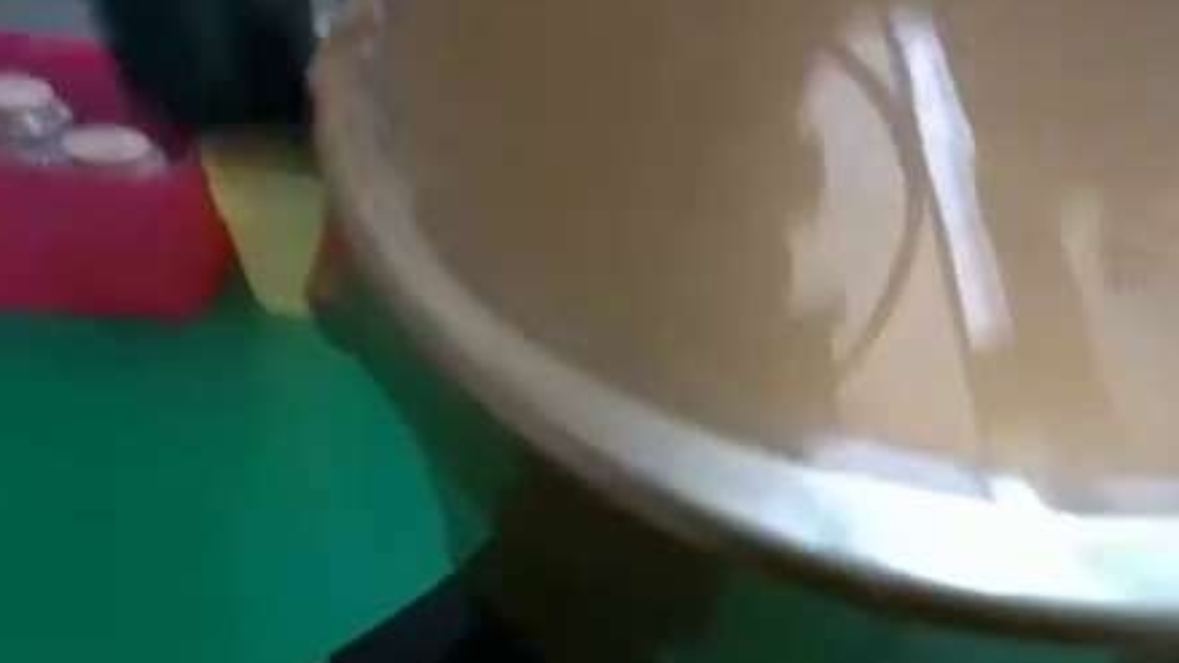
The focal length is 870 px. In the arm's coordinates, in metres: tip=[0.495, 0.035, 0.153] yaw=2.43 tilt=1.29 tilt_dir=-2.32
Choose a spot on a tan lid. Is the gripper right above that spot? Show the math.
Tan lid: pixel (1046, 221)
Spot straight below the gripper: (772, 587)
Error right in the image ≈ 0.014 m
Error up in the image ≈ -0.002 m
Image right, in the arm's axes = (cos(yaw), sin(yaw)) = (cos(2.43), sin(2.43)) = (-0.757, 0.653)
Image up, in the arm's axes = (-sin(yaw), cos(yaw)) = (-0.653, -0.757)
Move = error right · image right + error up · image up = 0.014 · (-0.757, 0.653) + (-0.002) · (-0.653, -0.757) = (-0.009, 0.011) m
Target = tip + move = (0.495, 0.035) + (-0.009, 0.011) = (0.486, 0.046) m
Distance to move = √((-0.009)² + 0.011²) = 0.014 m
Lined up (within 0.02 m)? 0.014 < 0.02, so yes
